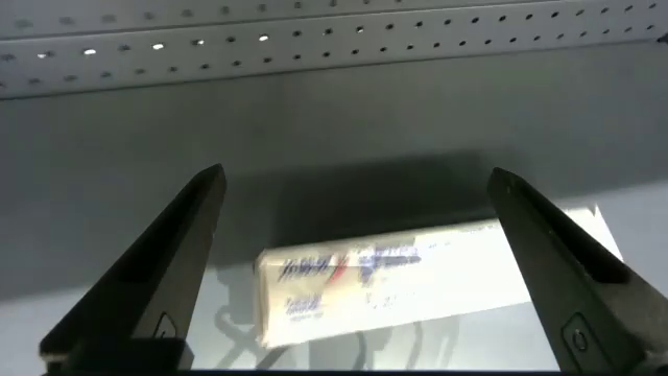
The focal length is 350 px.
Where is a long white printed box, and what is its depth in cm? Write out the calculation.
Pixel: (341, 286)
Opposite edges: (380, 235), (395, 324)
Apparent size = √((395 - 380)² + (324 - 235)²) = 90 px
Real size ≈ 4.6 cm
Depth = focal length × real size / apparent size = 350 × 4.6 / 90 = 17.9 cm
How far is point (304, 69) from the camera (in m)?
0.294
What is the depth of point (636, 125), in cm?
29.9
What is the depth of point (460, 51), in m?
0.312
